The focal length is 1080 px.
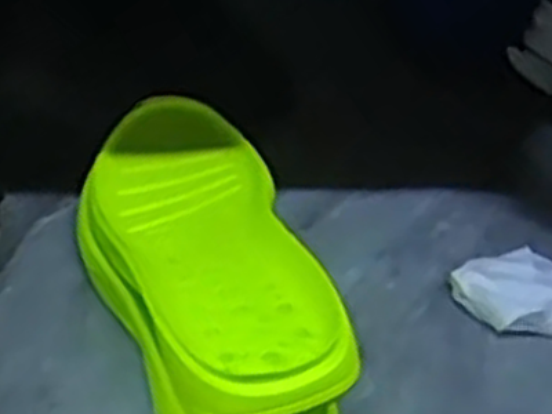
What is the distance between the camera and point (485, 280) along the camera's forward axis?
0.681m

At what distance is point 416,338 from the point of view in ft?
2.169

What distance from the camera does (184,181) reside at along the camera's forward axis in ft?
2.204

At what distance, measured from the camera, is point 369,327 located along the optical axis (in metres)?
0.663

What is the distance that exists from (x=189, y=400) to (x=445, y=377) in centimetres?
18.8

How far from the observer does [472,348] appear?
662 millimetres

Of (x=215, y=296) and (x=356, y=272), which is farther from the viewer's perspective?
(x=356, y=272)

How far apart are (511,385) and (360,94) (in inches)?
14.83

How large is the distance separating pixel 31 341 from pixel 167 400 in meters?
0.113

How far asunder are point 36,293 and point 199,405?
0.180m

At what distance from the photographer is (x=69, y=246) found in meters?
0.675

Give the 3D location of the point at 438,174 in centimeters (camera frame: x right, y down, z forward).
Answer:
(14.2, -2.9, 95.8)

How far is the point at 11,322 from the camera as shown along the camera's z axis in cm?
62.6

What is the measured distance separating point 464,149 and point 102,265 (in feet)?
1.373

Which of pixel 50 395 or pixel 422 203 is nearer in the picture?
pixel 50 395

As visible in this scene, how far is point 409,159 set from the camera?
95.9 cm

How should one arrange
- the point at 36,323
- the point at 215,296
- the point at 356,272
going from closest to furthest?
1. the point at 215,296
2. the point at 36,323
3. the point at 356,272

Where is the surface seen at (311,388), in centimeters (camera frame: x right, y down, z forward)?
(1.6, 8.1, 49.4)

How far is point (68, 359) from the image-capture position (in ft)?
2.003

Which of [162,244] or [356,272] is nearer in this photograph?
[162,244]

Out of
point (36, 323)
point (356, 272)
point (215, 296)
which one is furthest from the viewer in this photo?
point (356, 272)

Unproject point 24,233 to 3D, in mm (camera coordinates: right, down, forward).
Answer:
(-164, 18, 702)

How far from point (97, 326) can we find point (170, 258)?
0.227 feet
